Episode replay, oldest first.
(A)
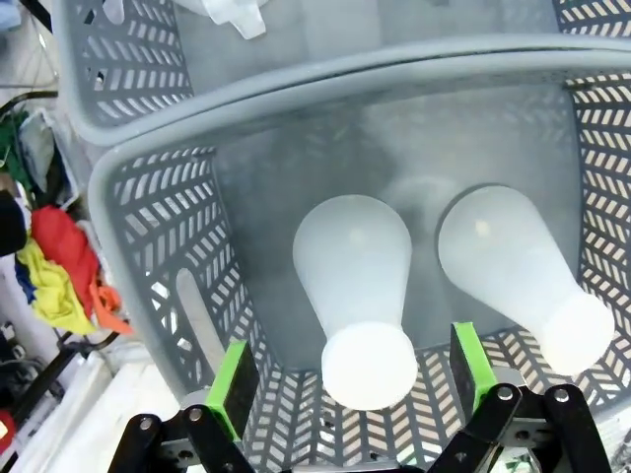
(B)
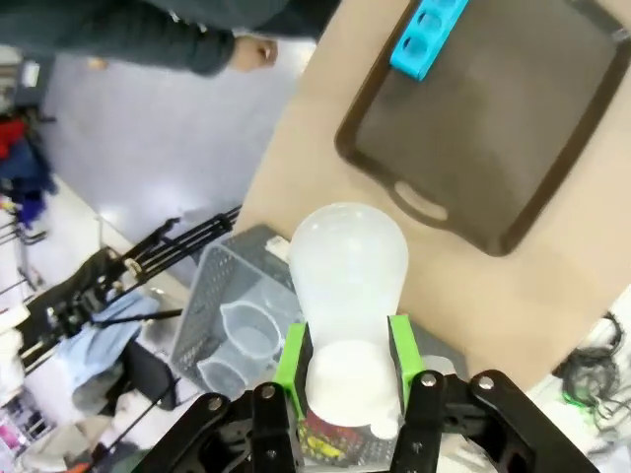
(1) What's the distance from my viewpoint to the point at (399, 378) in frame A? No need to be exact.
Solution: 13 cm.
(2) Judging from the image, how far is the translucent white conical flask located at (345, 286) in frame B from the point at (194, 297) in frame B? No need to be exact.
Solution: Estimated: 42 cm.
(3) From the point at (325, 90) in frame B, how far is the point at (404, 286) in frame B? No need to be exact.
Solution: Estimated: 31 cm.
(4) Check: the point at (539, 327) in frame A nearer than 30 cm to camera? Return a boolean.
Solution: true
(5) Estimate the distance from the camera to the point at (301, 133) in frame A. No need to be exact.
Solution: The point at (301, 133) in frame A sits about 24 cm away.
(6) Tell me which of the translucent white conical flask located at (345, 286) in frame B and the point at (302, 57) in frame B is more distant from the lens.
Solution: The point at (302, 57) in frame B, it's more distant.
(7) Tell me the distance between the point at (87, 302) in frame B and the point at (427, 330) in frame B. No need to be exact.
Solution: I'd say 100 cm.
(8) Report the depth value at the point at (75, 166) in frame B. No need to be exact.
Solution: 198 cm.
